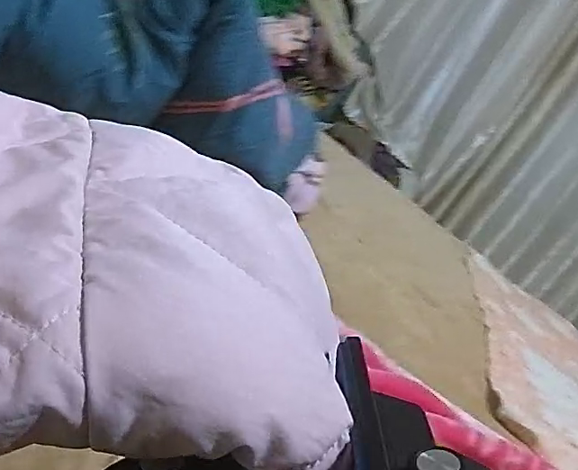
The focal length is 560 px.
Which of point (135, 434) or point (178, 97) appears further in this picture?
point (178, 97)

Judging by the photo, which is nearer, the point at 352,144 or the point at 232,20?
the point at 232,20

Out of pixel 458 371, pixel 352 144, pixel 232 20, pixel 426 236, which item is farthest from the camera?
pixel 352 144

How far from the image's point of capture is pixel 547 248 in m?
2.681

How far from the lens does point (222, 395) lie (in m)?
0.075

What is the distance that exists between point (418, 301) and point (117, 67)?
0.726m

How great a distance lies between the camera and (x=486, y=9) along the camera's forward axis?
7.966 feet

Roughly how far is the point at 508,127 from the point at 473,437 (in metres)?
2.211

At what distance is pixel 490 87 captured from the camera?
2489mm

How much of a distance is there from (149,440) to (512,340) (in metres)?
1.244

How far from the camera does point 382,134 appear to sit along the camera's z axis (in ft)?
8.896

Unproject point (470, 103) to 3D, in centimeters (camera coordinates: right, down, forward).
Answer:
(87.9, -63.8, 253.9)

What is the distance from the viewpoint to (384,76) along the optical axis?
2661 millimetres

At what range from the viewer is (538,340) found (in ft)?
4.371

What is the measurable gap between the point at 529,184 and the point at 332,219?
1850mm

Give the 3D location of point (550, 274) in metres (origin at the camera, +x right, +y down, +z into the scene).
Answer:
(1.388, 0.213, 2.715)

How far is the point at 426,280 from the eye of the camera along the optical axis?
117.7 cm

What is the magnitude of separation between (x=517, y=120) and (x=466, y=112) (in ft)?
0.847

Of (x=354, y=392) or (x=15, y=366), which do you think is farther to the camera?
(x=354, y=392)

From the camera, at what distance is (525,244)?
2.701 metres

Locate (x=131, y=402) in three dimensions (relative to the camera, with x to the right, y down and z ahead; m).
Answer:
(-0.022, 0.023, 0.072)

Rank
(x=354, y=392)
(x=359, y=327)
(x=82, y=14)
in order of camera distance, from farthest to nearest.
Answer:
(x=359, y=327) → (x=82, y=14) → (x=354, y=392)

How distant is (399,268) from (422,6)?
1867 millimetres
